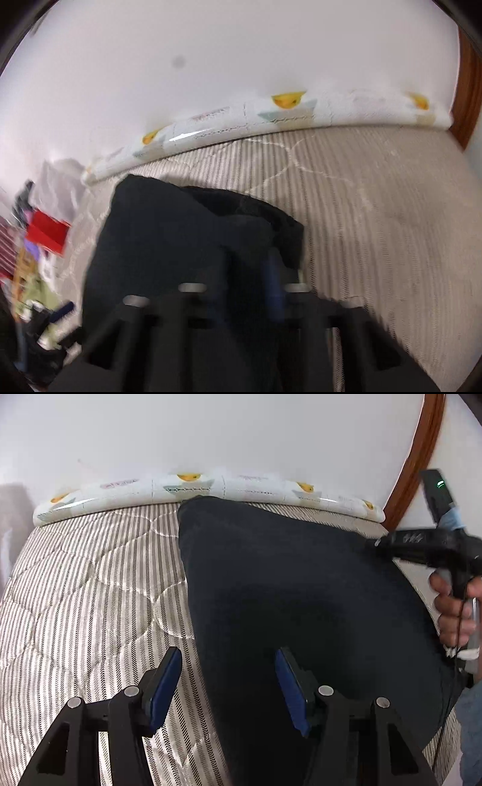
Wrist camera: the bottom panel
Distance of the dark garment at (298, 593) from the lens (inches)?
approx. 6.5 inches

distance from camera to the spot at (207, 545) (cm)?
approx. 18.6 centimetres

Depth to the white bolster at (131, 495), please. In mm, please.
approx. 278 millimetres

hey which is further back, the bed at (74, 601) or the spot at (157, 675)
the bed at (74, 601)

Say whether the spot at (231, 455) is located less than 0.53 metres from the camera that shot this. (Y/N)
Y

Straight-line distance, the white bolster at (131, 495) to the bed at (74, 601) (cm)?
approx. 20.0 centimetres

